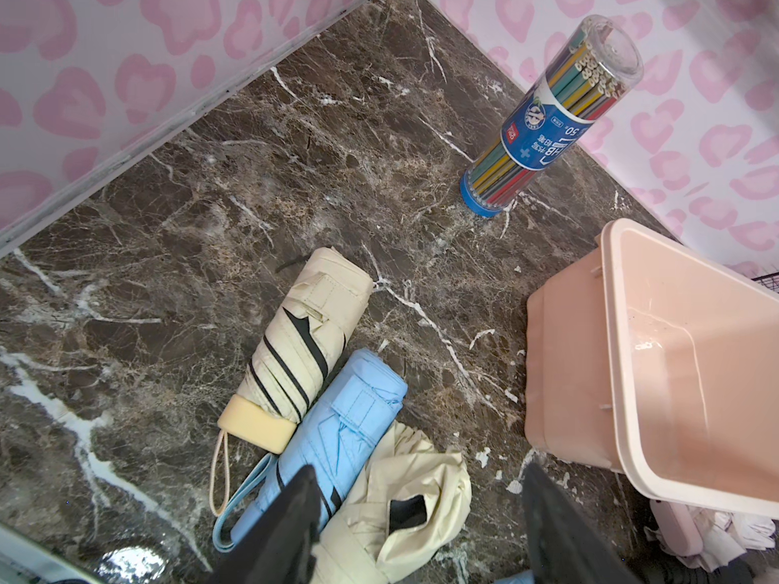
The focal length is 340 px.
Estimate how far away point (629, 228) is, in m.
0.310
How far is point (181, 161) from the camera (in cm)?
31.9
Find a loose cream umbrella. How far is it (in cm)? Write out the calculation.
Location: (398, 502)
Endpoints: (346, 498), (433, 554)
Size in pixels = √((433 − 346)² + (554 − 498)²) = 103 px
True size ≈ 7.3 cm
Depth = focal length × true size / size in pixels = 340 × 7.3 / 103 = 24.1 cm
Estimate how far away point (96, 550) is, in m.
0.224
